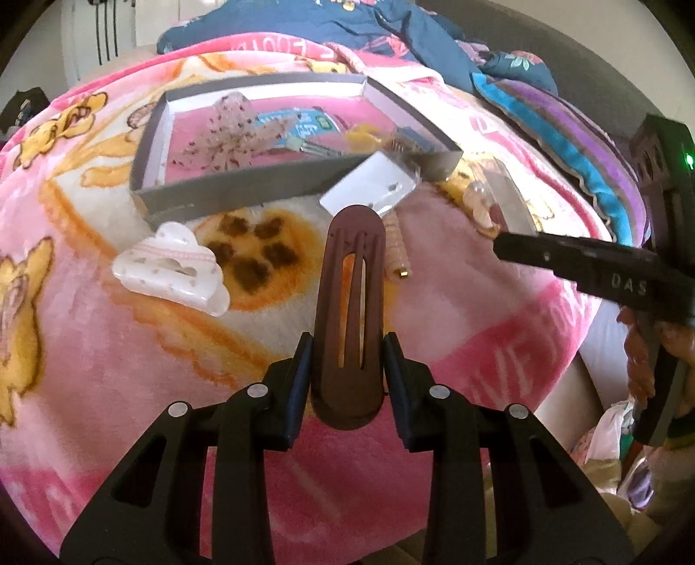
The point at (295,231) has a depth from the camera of 7.1 in.
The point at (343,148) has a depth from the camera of 9.2 in.
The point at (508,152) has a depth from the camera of 15.0 in.
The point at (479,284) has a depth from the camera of 7.5 in.
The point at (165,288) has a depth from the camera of 4.7 in.
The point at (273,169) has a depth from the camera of 6.6 in.
